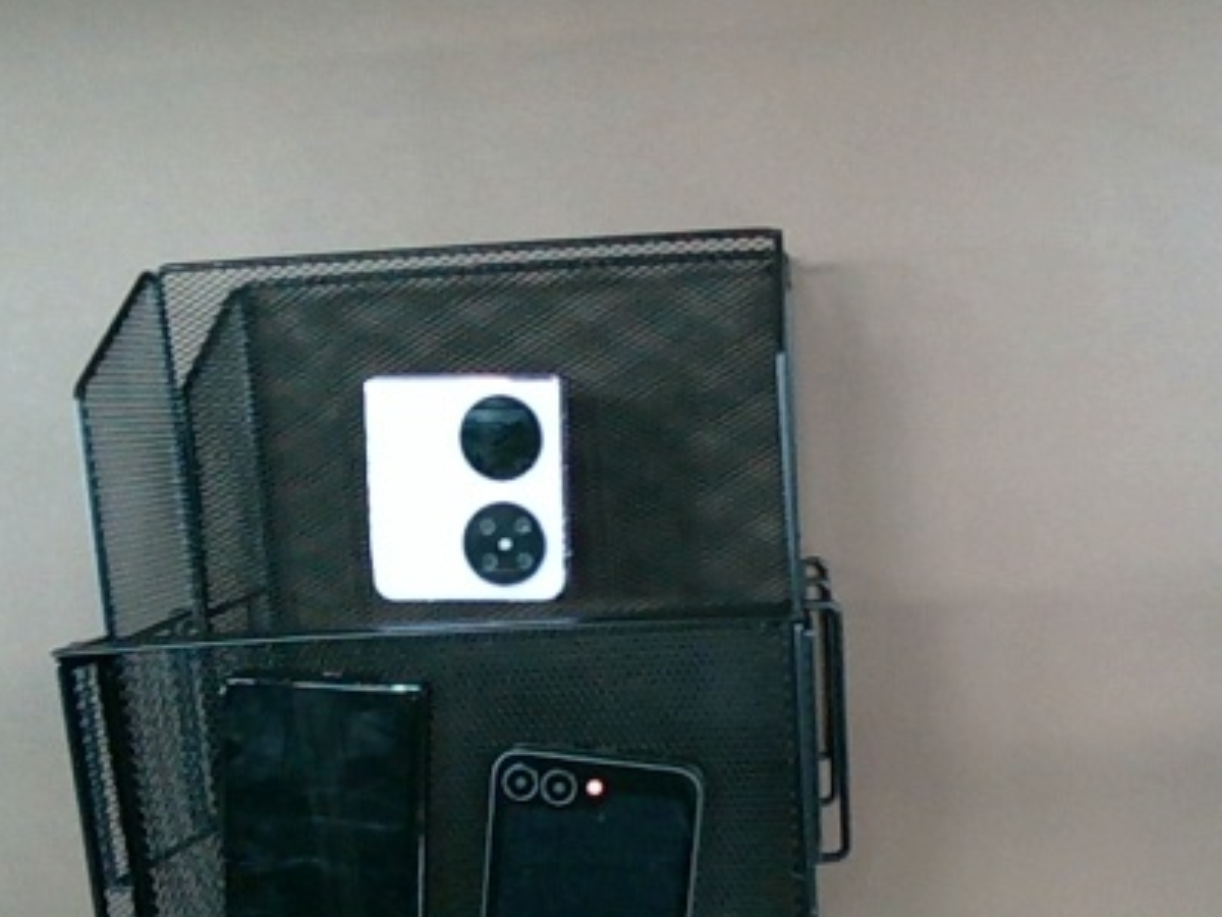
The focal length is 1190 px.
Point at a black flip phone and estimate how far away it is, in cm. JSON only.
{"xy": [322, 759], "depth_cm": 40.9}
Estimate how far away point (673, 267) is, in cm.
50.9
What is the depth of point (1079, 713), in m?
0.53
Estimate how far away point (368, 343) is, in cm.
51.9
